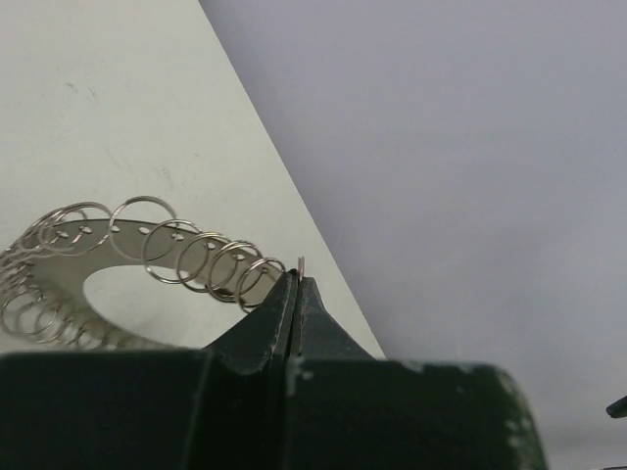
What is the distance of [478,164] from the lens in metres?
0.521

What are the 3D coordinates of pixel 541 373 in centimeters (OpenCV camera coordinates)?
(37.2, 21.7, 61.6)

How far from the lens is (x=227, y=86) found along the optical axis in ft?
1.563

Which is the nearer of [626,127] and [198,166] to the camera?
[198,166]

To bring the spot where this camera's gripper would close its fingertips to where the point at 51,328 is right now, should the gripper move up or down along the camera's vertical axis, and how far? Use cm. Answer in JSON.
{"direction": "down", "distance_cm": 3.0}

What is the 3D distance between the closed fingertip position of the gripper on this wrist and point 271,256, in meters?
0.281

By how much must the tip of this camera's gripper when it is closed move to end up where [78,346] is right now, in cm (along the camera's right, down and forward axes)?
(-12.2, 4.1, 5.8)

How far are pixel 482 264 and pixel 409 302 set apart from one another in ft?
0.420

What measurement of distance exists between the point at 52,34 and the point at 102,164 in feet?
0.323

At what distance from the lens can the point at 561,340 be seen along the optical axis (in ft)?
1.924

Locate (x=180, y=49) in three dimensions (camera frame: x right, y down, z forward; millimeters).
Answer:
(-141, -205, 411)

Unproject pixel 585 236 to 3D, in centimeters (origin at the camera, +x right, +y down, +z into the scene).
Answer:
(37.5, -0.4, 52.1)

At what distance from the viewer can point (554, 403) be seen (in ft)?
2.055

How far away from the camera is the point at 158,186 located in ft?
1.020

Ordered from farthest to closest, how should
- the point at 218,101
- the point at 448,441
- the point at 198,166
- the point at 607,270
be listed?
1. the point at 607,270
2. the point at 218,101
3. the point at 198,166
4. the point at 448,441

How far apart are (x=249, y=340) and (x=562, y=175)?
54.9cm

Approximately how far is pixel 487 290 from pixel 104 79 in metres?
0.556

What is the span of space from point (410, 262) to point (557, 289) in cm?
21.3

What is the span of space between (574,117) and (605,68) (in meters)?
0.058

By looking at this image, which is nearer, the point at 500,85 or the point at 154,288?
the point at 154,288

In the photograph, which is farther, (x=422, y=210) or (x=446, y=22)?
(x=422, y=210)

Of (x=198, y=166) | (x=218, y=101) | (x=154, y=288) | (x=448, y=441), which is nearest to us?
(x=448, y=441)

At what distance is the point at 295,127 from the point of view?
565 mm

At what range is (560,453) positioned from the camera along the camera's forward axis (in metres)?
0.656

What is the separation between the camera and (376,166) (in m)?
0.557

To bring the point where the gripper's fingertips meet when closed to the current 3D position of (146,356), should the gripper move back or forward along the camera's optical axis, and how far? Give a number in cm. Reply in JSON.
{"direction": "back", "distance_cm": 11.5}

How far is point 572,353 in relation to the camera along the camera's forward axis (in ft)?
1.935
